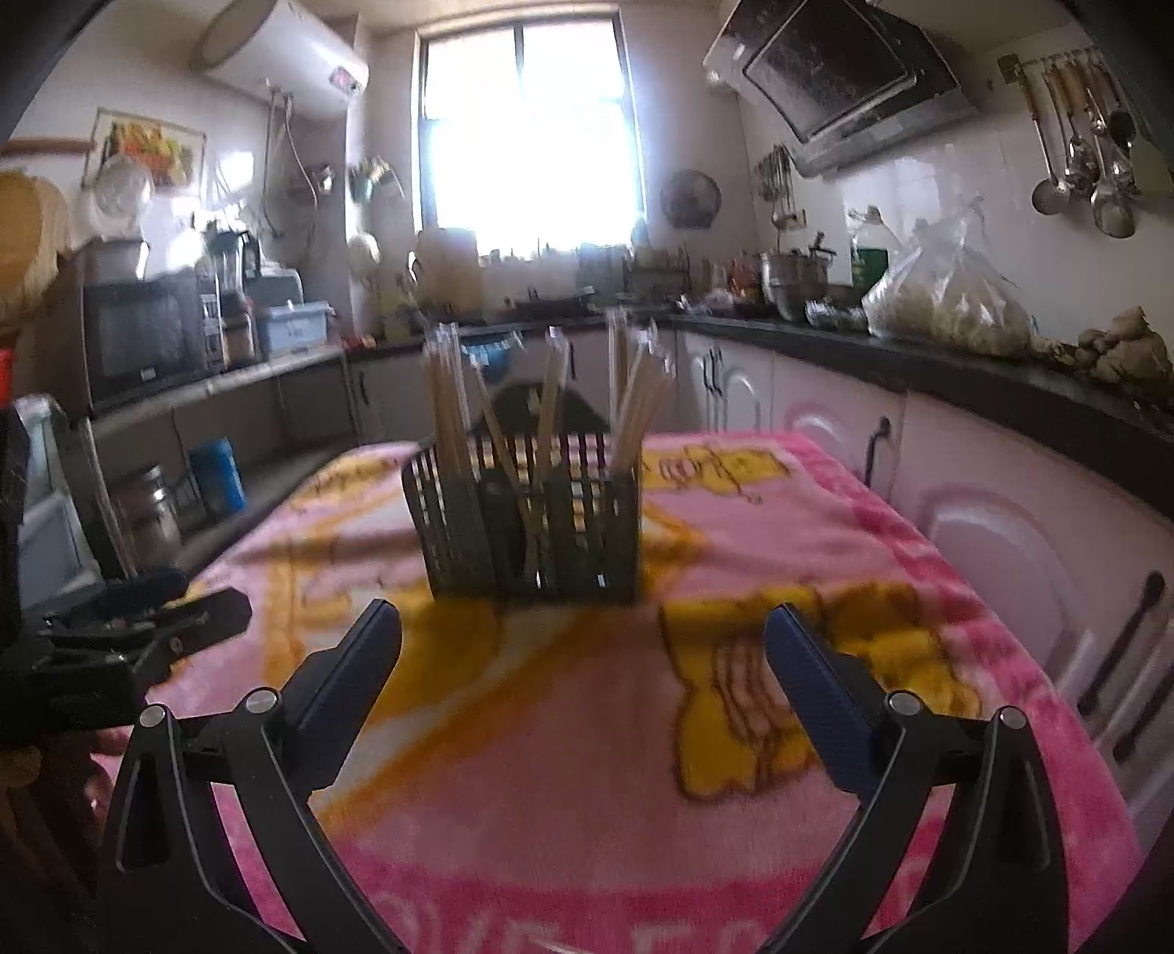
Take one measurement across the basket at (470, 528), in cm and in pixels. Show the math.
Actual span ≈ 17.4 cm
Opposite edges: (520, 385), (520, 602)
Span in the image = 602 − 385 = 217 px
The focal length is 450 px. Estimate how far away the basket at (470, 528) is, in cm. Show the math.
Distance = focal length × actual span ÷ span in the image = 450 × 17.4 ÷ 217 = 36.1 cm
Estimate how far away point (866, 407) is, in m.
0.501
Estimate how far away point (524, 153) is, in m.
1.816
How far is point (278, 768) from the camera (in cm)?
4.7
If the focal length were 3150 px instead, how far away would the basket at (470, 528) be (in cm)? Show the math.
Distance = focal length × actual span ÷ span in the image = 3150 × 17.4 ÷ 217 = 252.6 cm
